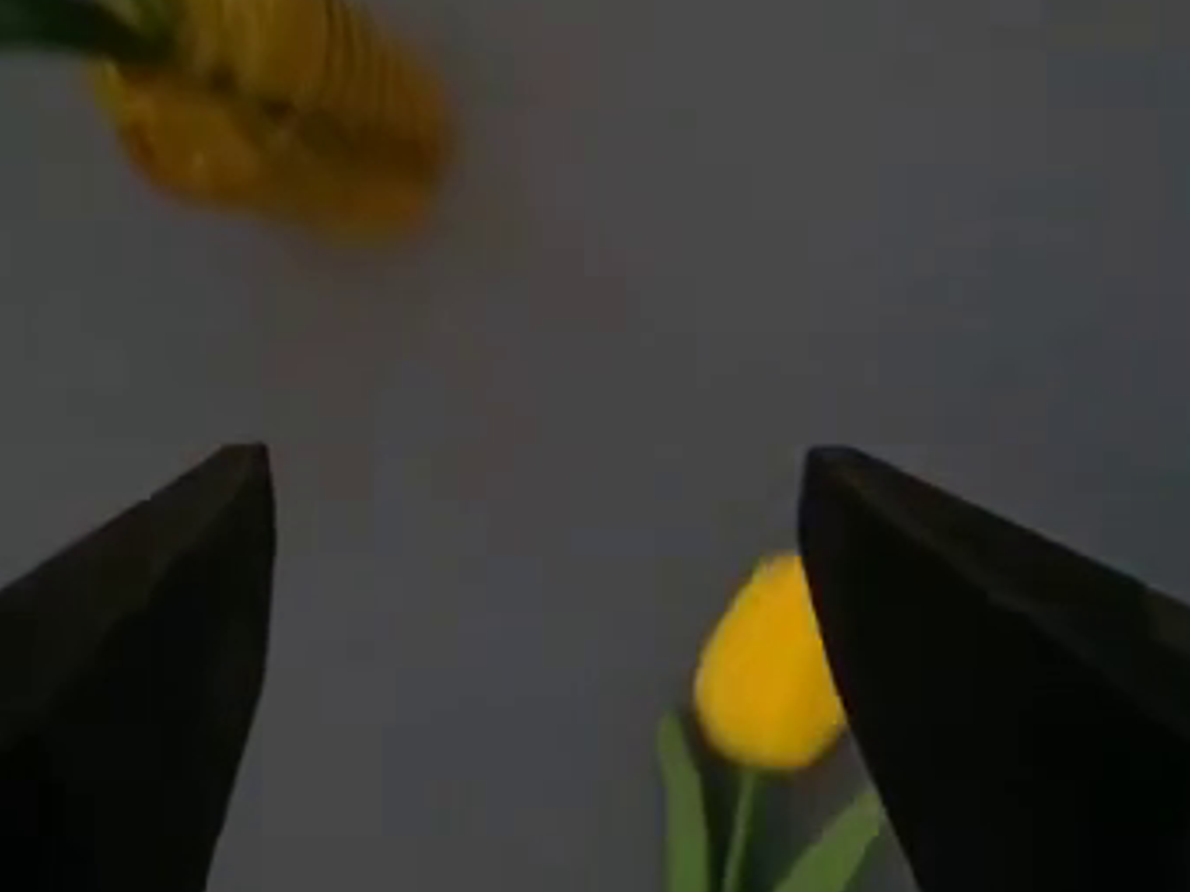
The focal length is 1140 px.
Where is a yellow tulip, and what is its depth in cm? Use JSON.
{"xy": [768, 662], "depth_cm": 24.3}
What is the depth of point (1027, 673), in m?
0.07
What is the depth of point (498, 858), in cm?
29.0
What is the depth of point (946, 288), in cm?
26.4
